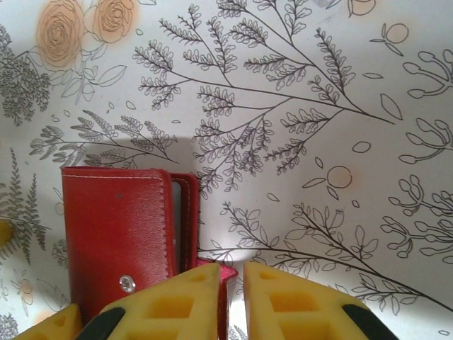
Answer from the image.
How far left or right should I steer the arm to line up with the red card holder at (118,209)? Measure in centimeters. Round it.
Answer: It's 5 cm to the left.
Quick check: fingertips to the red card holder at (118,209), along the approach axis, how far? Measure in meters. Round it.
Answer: Approximately 0.03 m.
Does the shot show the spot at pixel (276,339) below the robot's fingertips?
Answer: Yes.
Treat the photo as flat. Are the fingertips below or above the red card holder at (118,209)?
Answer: The fingertips appear below the red card holder at (118,209) in the photo.
